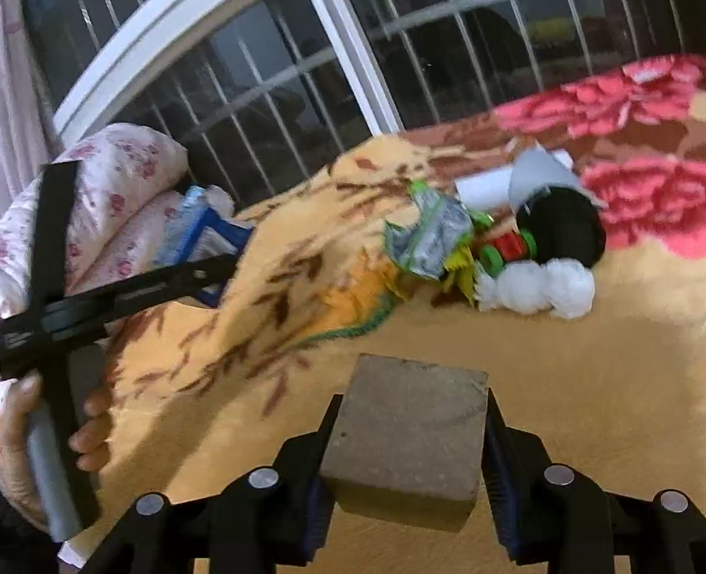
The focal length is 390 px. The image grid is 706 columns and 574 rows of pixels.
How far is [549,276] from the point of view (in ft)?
0.703

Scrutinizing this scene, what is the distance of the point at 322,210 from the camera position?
56.4cm

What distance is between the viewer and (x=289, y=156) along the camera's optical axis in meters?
0.882

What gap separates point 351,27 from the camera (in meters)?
0.552

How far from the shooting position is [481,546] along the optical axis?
0.117 m

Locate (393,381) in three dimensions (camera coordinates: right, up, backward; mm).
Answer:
(11, -26, -103)

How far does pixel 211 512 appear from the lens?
2.85 inches

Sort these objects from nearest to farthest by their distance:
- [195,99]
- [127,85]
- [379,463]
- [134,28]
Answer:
[379,463], [134,28], [127,85], [195,99]

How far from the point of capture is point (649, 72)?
42.0 cm

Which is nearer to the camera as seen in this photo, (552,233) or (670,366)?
(670,366)

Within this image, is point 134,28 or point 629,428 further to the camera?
point 134,28

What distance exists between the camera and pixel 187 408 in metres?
0.305

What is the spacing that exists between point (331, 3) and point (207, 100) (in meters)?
0.446

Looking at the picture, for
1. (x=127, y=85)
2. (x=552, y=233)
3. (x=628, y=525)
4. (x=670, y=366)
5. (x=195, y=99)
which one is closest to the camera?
(x=628, y=525)

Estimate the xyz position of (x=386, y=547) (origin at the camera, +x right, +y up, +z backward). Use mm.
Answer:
(10, -105, -133)

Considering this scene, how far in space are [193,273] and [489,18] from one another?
69.3cm

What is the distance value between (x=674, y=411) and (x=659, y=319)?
7.7cm

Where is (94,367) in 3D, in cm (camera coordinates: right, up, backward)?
(-15.3, -4.3, -18.9)

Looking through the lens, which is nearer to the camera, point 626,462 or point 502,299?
point 626,462

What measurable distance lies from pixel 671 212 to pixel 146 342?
62.7 centimetres

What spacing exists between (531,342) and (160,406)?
320 millimetres

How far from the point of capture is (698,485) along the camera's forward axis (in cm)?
8.6

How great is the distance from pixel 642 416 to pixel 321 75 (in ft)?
2.680
